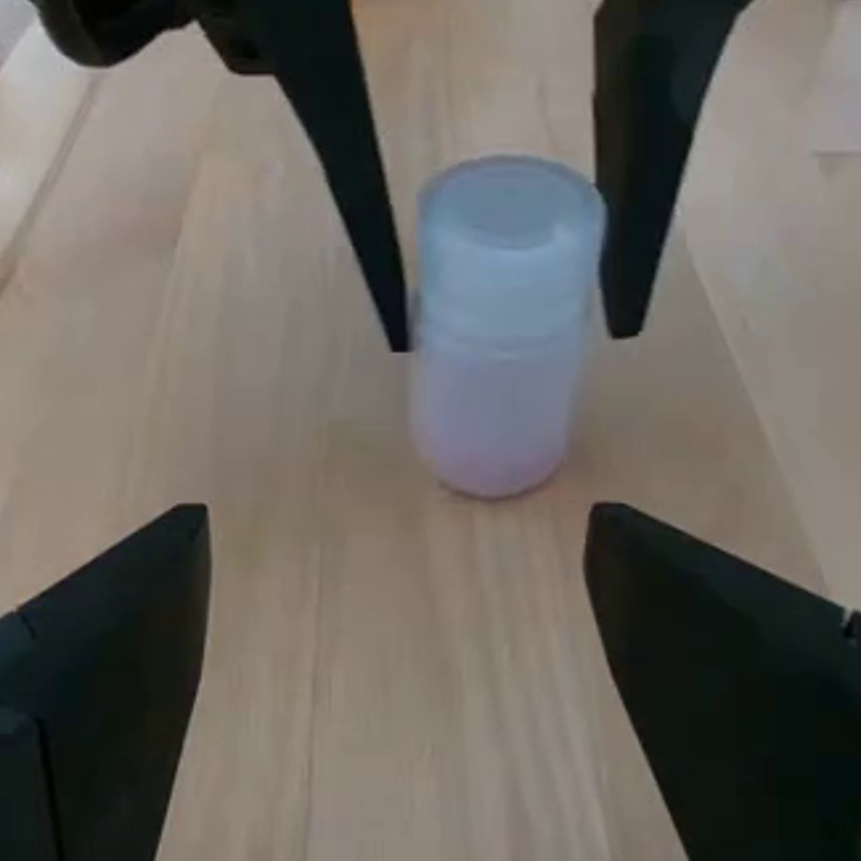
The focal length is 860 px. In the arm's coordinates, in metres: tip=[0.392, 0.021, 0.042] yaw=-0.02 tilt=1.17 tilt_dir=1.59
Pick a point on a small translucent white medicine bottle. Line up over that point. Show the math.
Small translucent white medicine bottle: at (499, 329)
Where the gripper would land: (409, 727)
Offset right in the picture ≈ 0.020 m
Offset up in the picture ≈ 0.047 m
Picture right, in the arm's axes = (cos(yaw), sin(yaw)) = (cos(-0.02), sin(-0.02)) = (1.000, -0.020)
Picture up, in the arm's axes = (-sin(yaw), cos(yaw)) = (0.020, 1.000)
Move = offset right · picture right + offset up · picture up = 0.020 · (1.000, -0.020) + 0.047 · (0.020, 1.000) = (0.021, 0.047) m
New position = tip + move = (0.392, 0.021) + (0.021, 0.047) = (0.413, 0.068) m
Length of the move = √(0.021² + 0.047²) = 0.051 m
Already lined up (within 0.02 m)? 0.051 ≥ 0.02, so no
